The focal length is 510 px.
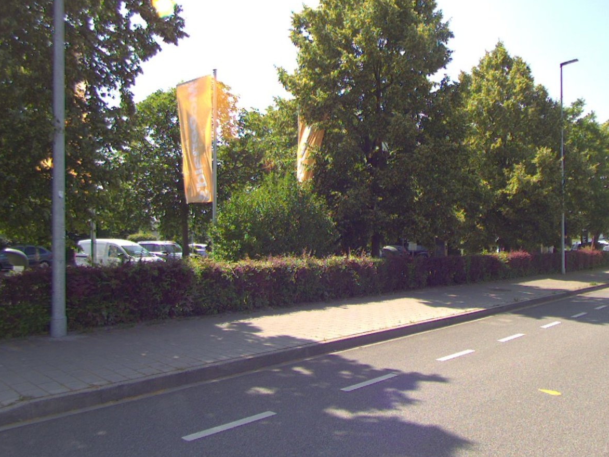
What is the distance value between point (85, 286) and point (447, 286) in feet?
35.0

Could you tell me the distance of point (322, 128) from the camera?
17.7 meters

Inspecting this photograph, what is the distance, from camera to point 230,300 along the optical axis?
10202 mm

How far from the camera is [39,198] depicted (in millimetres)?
9886

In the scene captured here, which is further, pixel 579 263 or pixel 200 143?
pixel 579 263

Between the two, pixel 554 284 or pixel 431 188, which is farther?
pixel 554 284

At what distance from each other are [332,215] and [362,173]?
2.83 metres

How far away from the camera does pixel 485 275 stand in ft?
62.8

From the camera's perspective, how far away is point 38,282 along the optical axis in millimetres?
7530

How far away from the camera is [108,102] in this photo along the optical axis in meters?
9.84

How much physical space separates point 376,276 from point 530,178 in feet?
40.8

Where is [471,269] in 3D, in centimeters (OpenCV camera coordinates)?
(594, 139, 1814)

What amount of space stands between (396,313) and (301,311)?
6.36 feet

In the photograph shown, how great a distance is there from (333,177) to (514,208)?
13.6 metres

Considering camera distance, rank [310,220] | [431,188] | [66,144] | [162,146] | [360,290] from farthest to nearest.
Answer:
[162,146] > [431,188] > [310,220] > [360,290] > [66,144]

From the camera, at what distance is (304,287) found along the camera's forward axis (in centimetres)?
1182

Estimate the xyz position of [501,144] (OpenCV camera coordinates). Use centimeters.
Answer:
(1000, -409, 2587)

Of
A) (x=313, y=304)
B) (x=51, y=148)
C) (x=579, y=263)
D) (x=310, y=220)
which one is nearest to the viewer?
(x=51, y=148)

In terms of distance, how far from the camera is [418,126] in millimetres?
17170

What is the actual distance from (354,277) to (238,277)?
3.79 meters

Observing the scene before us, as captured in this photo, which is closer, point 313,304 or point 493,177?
point 313,304

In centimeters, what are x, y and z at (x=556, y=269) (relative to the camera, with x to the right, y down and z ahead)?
(1264, 195, 2548)

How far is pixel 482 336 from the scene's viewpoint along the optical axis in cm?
852
